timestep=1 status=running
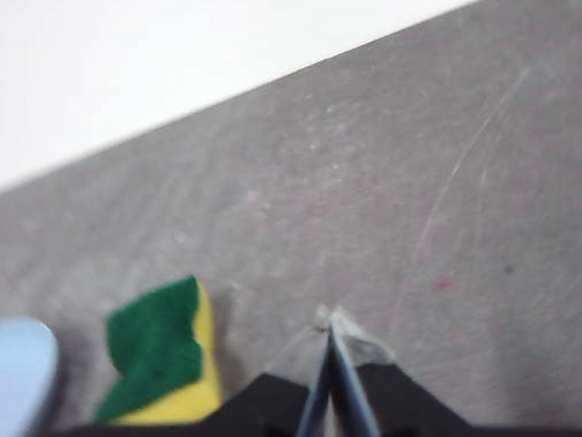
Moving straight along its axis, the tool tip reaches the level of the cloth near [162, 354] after 141 millimeters.
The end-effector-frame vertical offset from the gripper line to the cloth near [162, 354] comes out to 109 millimeters down.
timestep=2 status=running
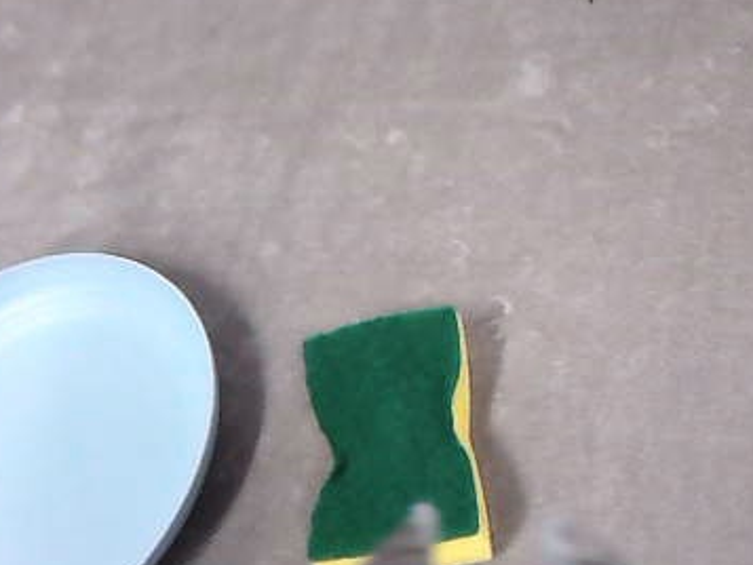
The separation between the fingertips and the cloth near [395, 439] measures 235 millimeters.
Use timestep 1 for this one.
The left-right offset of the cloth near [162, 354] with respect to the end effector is 98 millimeters to the left.
